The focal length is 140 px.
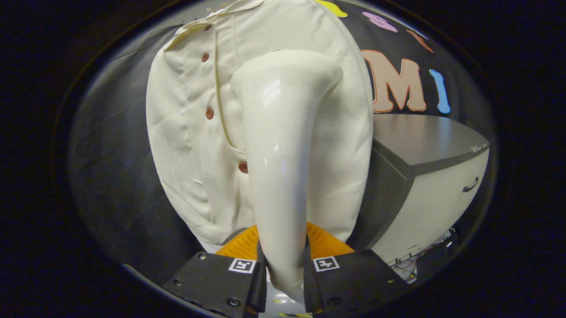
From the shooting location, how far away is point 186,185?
208mm

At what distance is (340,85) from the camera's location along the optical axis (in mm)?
107

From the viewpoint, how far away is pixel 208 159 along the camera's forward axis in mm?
167

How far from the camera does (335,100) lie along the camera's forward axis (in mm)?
114

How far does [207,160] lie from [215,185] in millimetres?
42

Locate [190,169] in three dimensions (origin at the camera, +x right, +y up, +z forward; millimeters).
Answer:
(-148, -9, 190)

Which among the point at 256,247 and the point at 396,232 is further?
the point at 396,232

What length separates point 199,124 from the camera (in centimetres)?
15.3

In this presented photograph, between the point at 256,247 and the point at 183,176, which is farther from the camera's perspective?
the point at 183,176

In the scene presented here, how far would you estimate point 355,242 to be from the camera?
0.733 feet

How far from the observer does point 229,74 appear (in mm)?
119

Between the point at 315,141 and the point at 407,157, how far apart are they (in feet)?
0.34

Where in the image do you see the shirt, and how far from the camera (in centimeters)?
[190, 145], 17.0 centimeters

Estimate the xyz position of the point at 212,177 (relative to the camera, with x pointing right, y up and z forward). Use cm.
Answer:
(-9.9, -1.9, 17.8)

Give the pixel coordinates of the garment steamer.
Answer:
(278,168)

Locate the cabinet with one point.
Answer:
(437,190)

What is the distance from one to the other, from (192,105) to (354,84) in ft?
0.63

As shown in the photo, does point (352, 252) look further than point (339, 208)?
No

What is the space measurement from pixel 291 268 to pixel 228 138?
156mm

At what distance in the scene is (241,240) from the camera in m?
0.10
